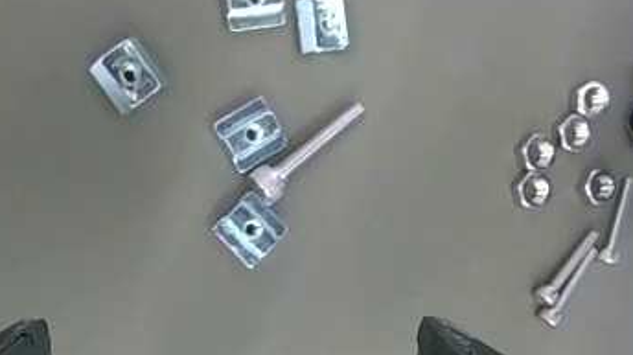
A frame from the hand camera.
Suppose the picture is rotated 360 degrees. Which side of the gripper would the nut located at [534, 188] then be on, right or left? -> Right.
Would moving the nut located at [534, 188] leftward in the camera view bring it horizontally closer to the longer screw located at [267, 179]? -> Yes.
